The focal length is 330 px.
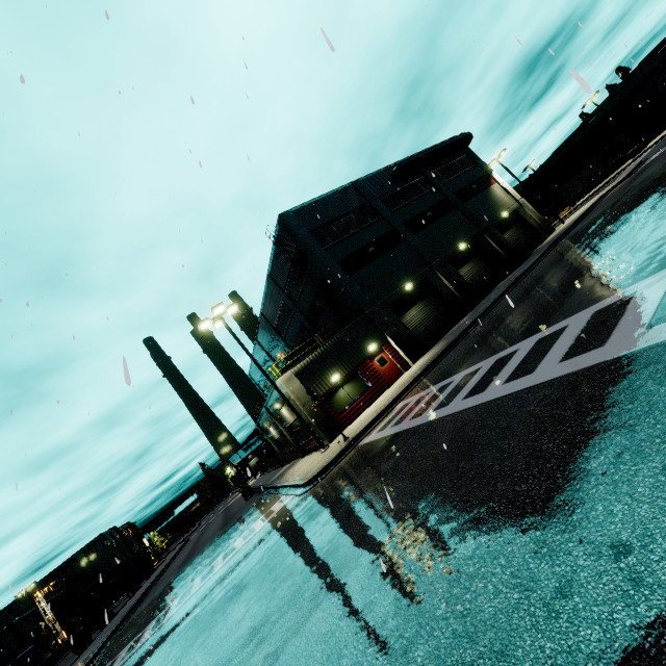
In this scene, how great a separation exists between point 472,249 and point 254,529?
92.0ft

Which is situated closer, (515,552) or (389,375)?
(515,552)

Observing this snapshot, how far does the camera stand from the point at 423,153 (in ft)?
104

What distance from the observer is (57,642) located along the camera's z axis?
151 feet

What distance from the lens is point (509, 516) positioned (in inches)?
137

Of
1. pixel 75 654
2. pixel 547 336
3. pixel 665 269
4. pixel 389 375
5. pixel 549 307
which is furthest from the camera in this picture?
pixel 75 654

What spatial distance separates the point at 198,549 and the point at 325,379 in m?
18.8

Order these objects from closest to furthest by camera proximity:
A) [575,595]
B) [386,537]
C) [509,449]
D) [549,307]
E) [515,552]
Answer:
[575,595]
[515,552]
[509,449]
[386,537]
[549,307]

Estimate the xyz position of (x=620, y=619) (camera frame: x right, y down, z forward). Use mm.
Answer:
(1727, 1721, 1999)

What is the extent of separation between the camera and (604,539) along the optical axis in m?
2.50

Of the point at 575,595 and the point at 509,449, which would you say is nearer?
the point at 575,595

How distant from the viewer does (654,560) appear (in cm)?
214

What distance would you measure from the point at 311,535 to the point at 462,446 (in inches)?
176

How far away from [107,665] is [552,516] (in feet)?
60.4

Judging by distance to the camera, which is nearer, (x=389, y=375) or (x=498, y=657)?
(x=498, y=657)

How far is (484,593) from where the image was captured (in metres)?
2.88

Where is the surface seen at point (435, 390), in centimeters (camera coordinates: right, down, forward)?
(360, 203, 1170)

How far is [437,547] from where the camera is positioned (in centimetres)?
392

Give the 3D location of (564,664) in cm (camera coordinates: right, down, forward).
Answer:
(140, 200, 201)

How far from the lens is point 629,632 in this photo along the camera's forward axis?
192 centimetres

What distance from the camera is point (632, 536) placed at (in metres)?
2.37

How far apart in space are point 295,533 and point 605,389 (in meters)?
8.29

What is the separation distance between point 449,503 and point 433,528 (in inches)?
16.9
